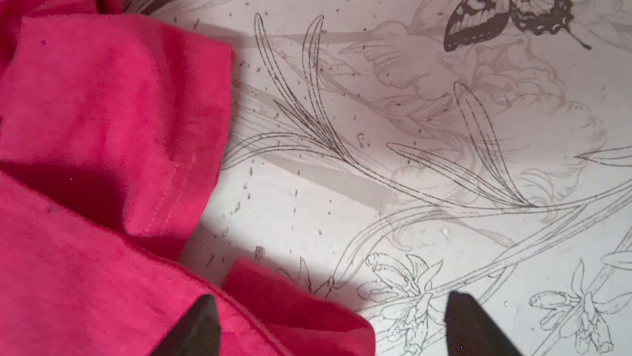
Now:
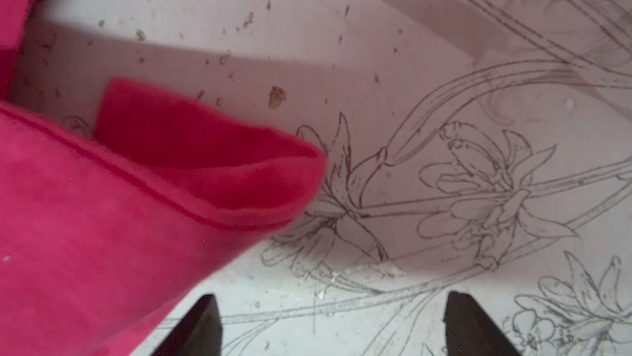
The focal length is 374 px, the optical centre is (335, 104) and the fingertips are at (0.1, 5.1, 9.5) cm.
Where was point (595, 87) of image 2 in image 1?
[459, 218]
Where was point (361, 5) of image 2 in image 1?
[304, 188]
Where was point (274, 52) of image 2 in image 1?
[255, 224]
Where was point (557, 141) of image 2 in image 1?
[443, 257]
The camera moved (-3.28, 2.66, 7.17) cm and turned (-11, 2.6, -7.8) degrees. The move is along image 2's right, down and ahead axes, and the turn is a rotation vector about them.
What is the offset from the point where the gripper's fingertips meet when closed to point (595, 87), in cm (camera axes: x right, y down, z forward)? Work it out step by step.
Match in image 1: (459, 218)
Lens distortion: small
With the camera's turn undone = (459, 218) rotated by (11, -2.6, 7.8) degrees = (425, 156)
Parallax in x = 425 − 595 = -170 px
Pixels from centre = 425 − 335 = 90 px
Depth = (focal length × move right − pixels from centre × move ahead) ÷ parallax = (374 × (-3.28) − 90 × 7.17) ÷ (-170) = (-1226.72 − 645.3) ÷ (-170) = -1872.02 ÷ (-170) = 11.0 cm
Right of the camera = (x − centre x) × depth ÷ focal length = (595 − 335) × 11.0 ÷ 374 = 7.6 cm
Down from the camera = (y − centre y) × depth ÷ focal length = (87 − 104) × 11.0 ÷ 374 = -0.5 cm
Offset = (right, down, depth) − fingertips = (7.6, -0.5, 11.0) − (0.1, 5.1, 9.5) = (7.5, -5.6, 1.5) cm
If I closed now, would that point be between the fingertips? no
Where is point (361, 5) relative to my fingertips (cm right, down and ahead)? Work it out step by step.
Match in image 1: (304, 188)
Lens distortion: small, but non-square pixels can throw off triangulation
Depth ≈ 10.8 cm
Right of the camera ≈ 0.7 cm
Down from the camera ≈ -2.7 cm
Offset = (right, down, depth) − fingertips = (0.7, -2.7, 10.8) − (0.1, 5.1, 9.5) = (0.6, -7.8, 1.3) cm
If I closed now, would that point be between the fingertips? no
